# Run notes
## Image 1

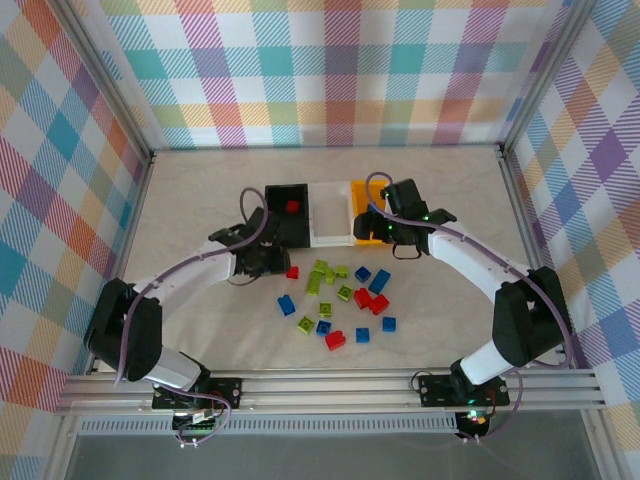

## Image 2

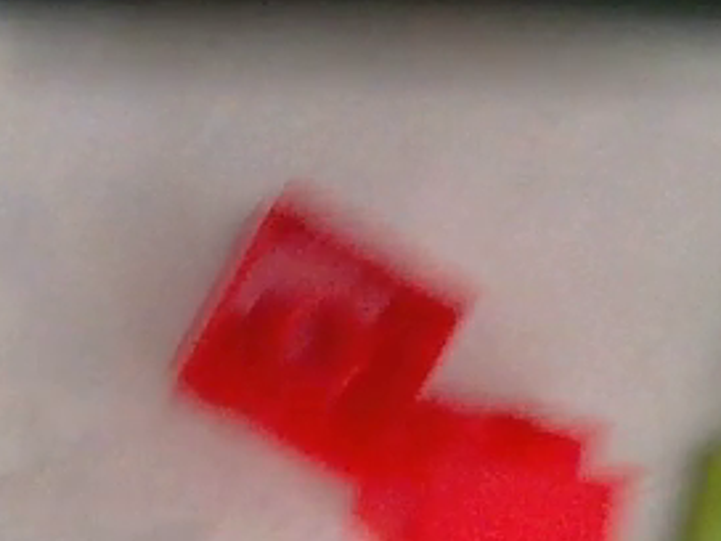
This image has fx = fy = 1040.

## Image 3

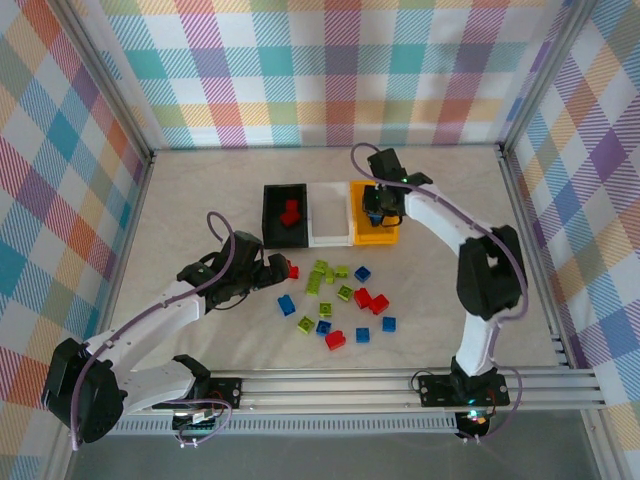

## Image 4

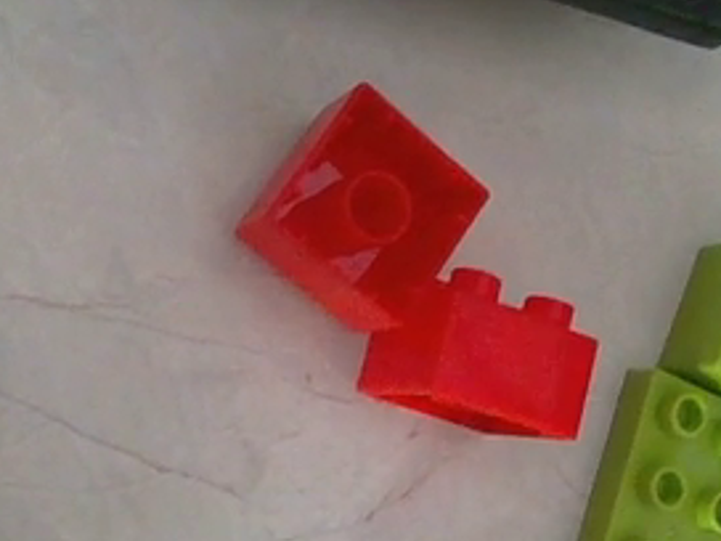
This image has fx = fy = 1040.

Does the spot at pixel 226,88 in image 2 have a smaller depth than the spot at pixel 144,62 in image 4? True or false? true
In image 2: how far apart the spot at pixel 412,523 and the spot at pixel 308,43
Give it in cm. 8cm
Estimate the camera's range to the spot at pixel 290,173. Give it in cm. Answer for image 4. 18cm
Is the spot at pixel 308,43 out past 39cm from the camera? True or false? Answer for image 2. false
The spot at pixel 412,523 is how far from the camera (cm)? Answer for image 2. 14cm
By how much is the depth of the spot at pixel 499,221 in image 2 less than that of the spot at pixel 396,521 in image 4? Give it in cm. 3cm
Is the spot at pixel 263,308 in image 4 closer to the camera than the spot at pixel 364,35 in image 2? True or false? false
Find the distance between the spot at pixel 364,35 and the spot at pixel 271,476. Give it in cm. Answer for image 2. 7cm
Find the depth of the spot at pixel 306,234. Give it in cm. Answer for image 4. 18cm
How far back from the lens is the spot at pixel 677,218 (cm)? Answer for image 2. 18cm
